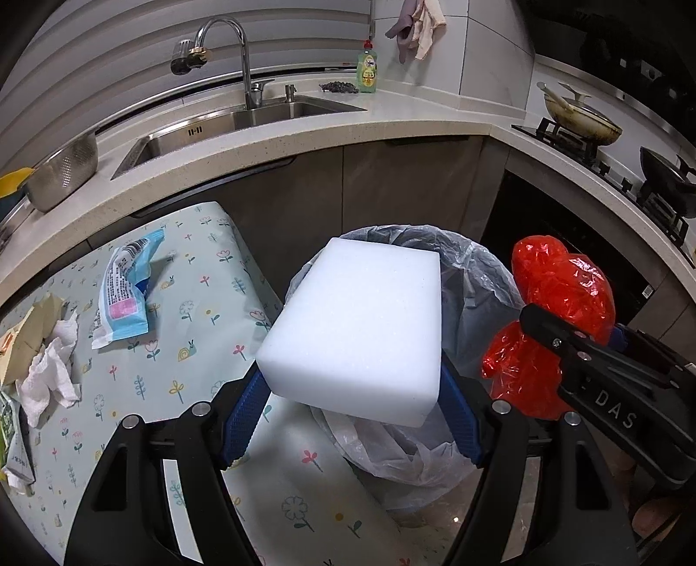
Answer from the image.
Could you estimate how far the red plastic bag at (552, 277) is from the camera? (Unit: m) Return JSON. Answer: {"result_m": 0.125}
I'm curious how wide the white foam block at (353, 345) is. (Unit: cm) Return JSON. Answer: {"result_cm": 6.7}
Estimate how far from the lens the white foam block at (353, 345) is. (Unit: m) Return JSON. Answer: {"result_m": 0.098}
